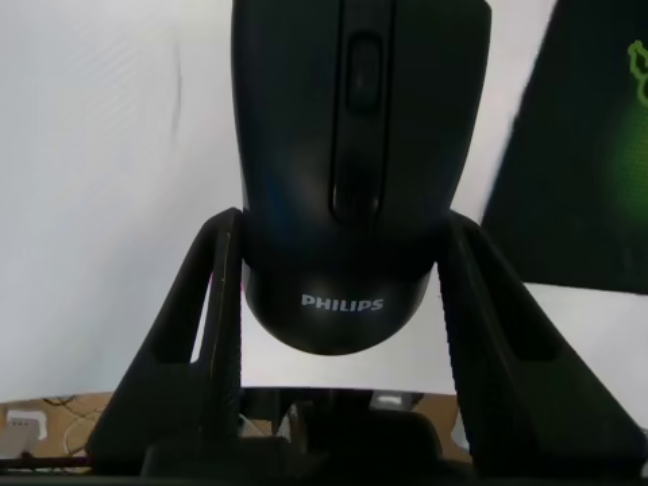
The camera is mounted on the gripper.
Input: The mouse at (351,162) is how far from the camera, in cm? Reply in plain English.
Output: Looking through the camera, the mouse at (351,162) is about 9.4 centimeters away.
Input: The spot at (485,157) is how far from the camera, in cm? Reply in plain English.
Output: Looking through the camera, the spot at (485,157) is about 29.4 centimeters away.
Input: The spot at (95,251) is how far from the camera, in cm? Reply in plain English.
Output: Looking through the camera, the spot at (95,251) is about 27.9 centimeters away.
